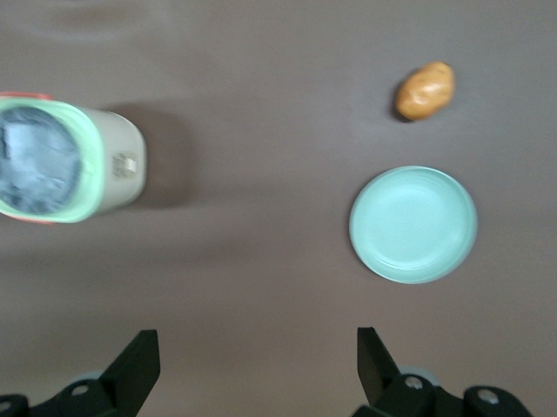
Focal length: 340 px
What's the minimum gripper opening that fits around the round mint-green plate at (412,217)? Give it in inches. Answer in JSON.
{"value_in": 8.1}
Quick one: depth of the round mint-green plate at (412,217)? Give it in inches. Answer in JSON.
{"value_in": 22.3}
